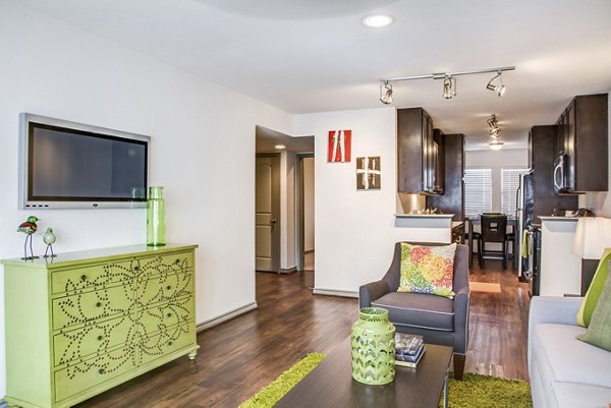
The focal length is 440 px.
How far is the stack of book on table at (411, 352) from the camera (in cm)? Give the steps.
Opposite edges: (409, 334), (409, 367)
Actual span: about 16.7 cm
Span in the image = 367 - 334 = 33 px
Depth = focal length * actual span / span in the image = 440 * 16.7 / 33 = 222.7 cm
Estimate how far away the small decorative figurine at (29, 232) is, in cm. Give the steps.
Opposite edges: (28, 216), (28, 260)
Actual span: about 25.6 cm
Span in the image = 260 - 216 = 44 px
Depth = focal length * actual span / span in the image = 440 * 25.6 / 44 = 256.0 cm
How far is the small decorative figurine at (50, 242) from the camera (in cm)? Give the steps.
Opposite edges: (49, 227), (49, 257)
Actual span: about 17.9 cm
Span in the image = 257 - 227 = 30 px
Depth = focal length * actual span / span in the image = 440 * 17.9 / 30 = 262.5 cm
